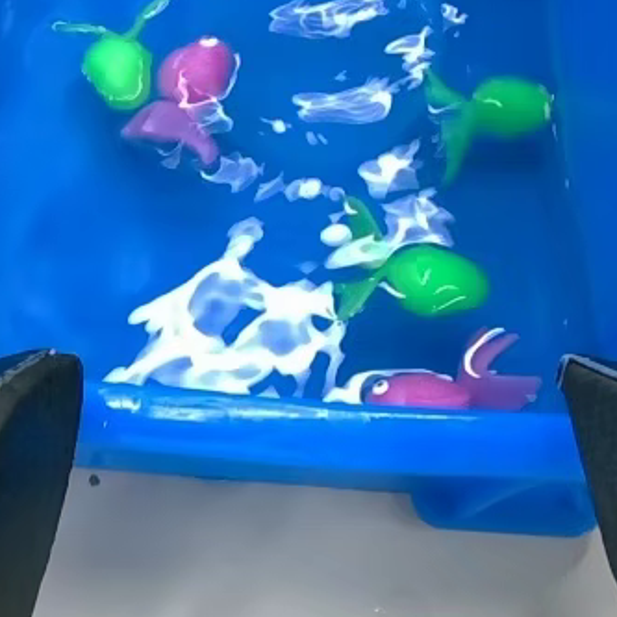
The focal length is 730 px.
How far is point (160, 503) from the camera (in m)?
0.16
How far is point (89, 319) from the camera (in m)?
0.17
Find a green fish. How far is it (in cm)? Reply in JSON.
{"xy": [506, 106], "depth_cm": 18.1}
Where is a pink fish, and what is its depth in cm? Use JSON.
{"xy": [160, 121], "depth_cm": 18.5}
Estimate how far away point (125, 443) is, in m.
0.10
